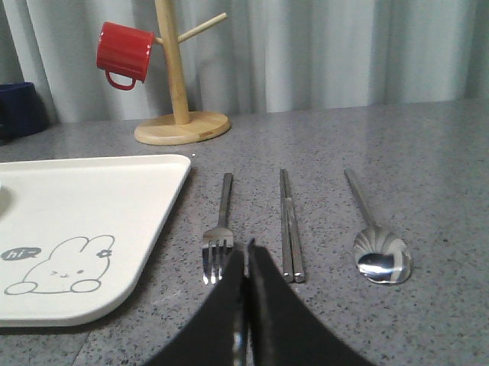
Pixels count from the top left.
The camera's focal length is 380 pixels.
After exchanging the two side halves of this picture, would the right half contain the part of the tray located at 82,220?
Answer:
yes
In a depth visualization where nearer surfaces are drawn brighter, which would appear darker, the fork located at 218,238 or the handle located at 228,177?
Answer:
the handle
